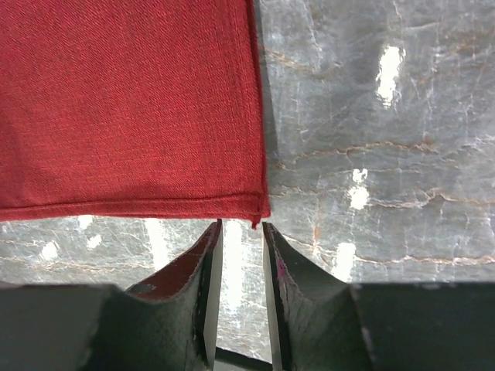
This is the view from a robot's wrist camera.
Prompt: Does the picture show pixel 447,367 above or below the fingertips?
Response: below

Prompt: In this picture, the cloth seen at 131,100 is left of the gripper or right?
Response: left

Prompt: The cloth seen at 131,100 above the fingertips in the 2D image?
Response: yes

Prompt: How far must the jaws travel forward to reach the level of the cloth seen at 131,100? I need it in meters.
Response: 0.062

